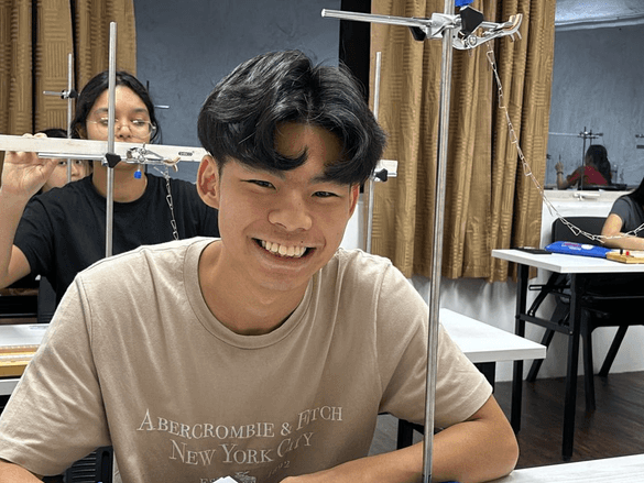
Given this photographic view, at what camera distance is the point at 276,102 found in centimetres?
104

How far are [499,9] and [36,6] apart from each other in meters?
2.30

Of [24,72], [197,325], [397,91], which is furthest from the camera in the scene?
[397,91]

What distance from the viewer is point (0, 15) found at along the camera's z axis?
367cm

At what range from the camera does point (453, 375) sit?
130cm

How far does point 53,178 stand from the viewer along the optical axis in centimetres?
325

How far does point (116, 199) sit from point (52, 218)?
19cm

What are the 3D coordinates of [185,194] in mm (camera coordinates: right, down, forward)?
(-414, -143, 2663)

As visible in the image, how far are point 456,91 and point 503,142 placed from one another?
380 millimetres

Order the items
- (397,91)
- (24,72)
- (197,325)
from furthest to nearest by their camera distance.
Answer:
1. (397,91)
2. (24,72)
3. (197,325)

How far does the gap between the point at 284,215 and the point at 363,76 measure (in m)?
3.54

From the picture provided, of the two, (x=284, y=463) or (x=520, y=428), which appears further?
(x=520, y=428)

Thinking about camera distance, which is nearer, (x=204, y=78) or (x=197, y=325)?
(x=197, y=325)

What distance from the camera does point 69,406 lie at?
3.71ft

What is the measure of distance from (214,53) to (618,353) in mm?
2889

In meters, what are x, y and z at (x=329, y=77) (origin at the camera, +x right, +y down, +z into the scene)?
(0.01, -0.20, 1.09)

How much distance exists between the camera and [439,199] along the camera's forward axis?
111cm

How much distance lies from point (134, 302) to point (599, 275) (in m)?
3.10

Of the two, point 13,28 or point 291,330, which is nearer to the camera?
point 291,330

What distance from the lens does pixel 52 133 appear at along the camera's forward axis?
11.0 ft

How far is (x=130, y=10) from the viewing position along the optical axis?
152 inches

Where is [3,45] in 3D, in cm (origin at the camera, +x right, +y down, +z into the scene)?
(-132, -81, 369)

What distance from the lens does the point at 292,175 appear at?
1067 mm
